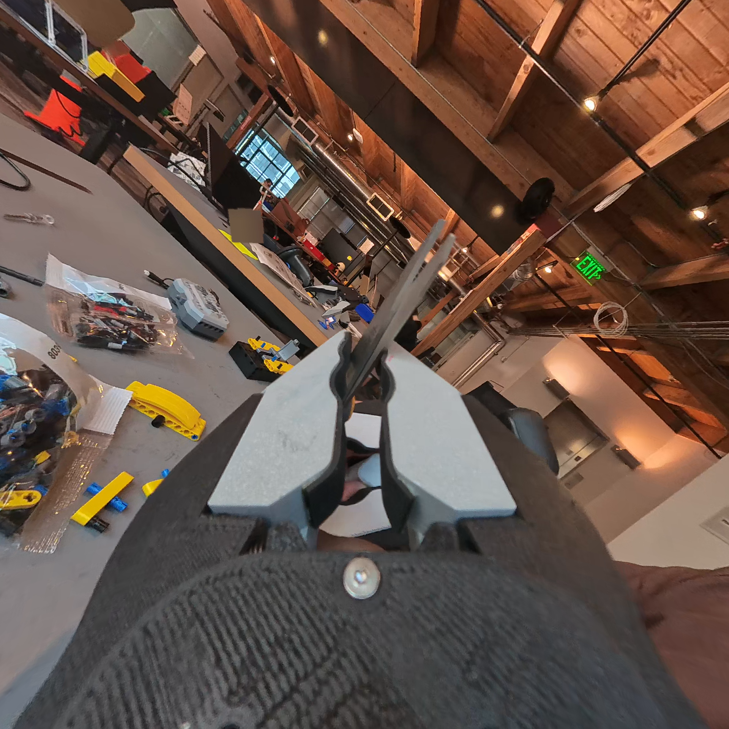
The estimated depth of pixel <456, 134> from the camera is 3.60 meters.
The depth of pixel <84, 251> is 0.38 meters.
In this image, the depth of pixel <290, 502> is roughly 0.07 meters.
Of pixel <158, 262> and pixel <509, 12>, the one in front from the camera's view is pixel <158, 262>.
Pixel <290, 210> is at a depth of 3.93 meters.
